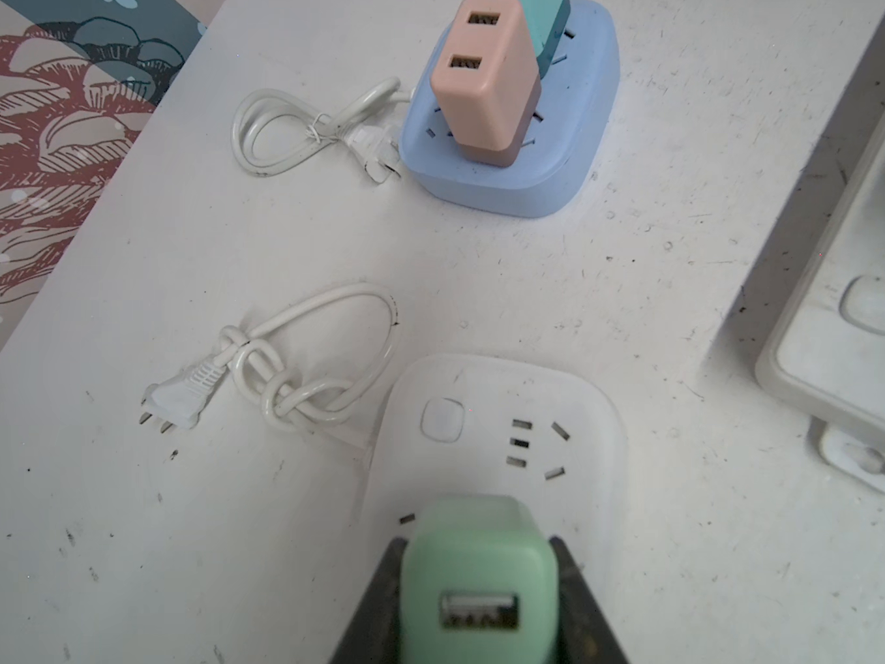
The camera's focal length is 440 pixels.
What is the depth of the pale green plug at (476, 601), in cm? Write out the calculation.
Real size: about 2.6 cm
Edge pixels: (400, 600), (558, 603)
Apparent size = sqrt((558 - 400)^2 + (603 - 600)^2) = 158 px
Distance = focal length * real size / apparent size = 440 * 2.6 / 158 = 7.2 cm
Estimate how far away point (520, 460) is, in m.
0.159
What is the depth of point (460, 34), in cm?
16.3
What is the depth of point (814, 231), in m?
0.170
